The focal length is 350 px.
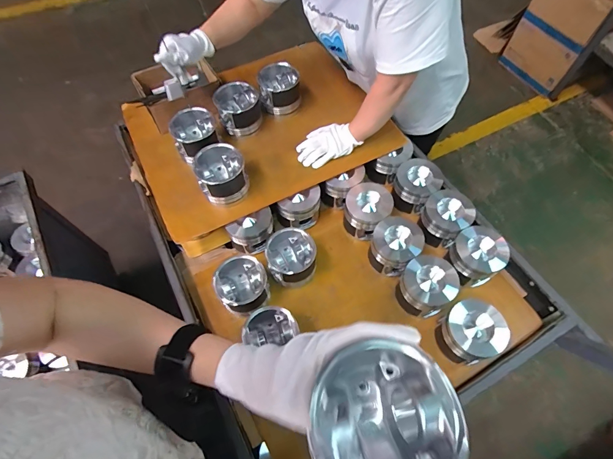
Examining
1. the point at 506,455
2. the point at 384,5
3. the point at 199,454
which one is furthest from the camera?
the point at 506,455

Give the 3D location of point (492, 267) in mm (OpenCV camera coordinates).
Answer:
(406, 84, 763)

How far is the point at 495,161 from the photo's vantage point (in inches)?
72.19

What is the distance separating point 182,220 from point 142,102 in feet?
1.094

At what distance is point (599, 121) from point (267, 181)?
206.2cm

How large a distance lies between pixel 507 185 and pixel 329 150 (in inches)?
50.68

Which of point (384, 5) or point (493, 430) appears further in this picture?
point (493, 430)

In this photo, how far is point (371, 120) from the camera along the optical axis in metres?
0.819

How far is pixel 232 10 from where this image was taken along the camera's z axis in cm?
83.5

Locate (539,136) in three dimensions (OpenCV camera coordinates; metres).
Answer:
(1.260, -0.505, 1.888)

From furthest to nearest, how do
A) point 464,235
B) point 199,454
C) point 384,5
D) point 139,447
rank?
1. point 464,235
2. point 384,5
3. point 199,454
4. point 139,447

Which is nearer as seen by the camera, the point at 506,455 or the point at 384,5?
the point at 384,5

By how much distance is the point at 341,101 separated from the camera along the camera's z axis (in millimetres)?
1061

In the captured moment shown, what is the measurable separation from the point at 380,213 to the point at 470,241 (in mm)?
209

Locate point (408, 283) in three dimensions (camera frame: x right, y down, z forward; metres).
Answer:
(0.221, 0.116, 0.761)

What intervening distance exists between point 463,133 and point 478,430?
4.745ft

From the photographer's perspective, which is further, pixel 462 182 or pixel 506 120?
pixel 506 120

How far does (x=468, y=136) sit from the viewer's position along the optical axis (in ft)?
6.288

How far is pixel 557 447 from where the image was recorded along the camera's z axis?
1218 mm

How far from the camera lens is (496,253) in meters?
0.764

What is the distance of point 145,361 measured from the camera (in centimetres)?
35.1

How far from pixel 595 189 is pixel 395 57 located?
168.6 centimetres

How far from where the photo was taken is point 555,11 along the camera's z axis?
1788mm
